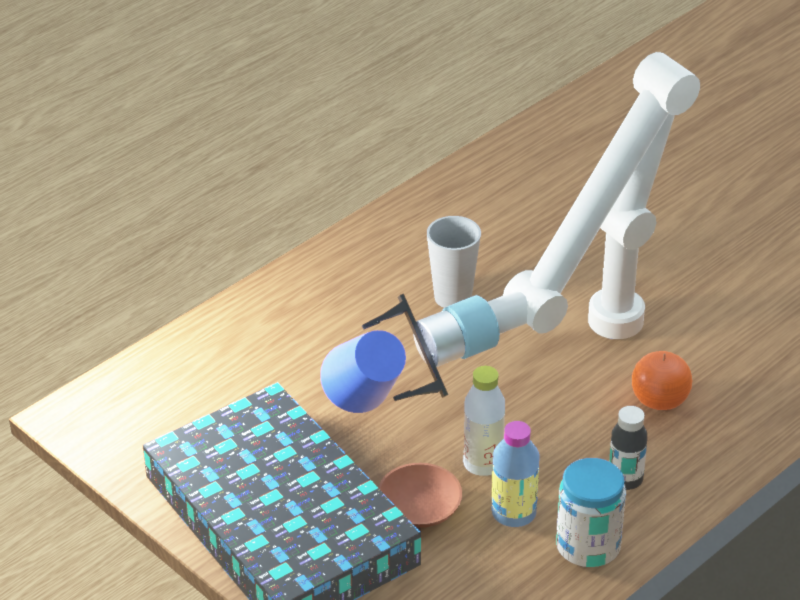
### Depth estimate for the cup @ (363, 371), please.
approximately 2.35 meters

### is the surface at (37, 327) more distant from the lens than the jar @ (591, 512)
yes

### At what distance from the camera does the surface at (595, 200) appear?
approximately 2.46 meters

